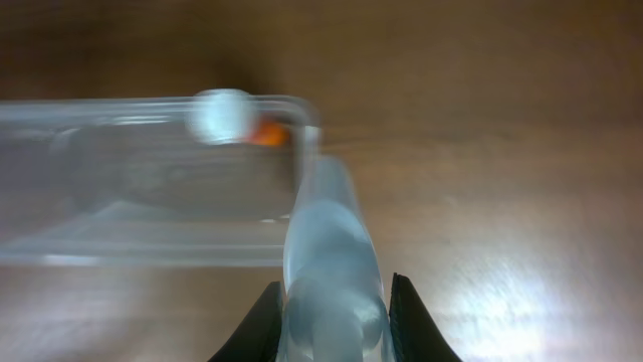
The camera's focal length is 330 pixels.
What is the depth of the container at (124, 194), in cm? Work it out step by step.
Real span ≈ 19.0 cm
Edges: (159, 99), (159, 264)
Span in pixels = 264 − 99 = 165 px
Distance from the camera = focal length × real span ÷ span in pixels = 330 × 19.0 ÷ 165 = 38.0 cm
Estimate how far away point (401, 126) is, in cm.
34.0
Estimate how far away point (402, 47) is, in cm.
33.1
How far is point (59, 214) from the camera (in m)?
0.383
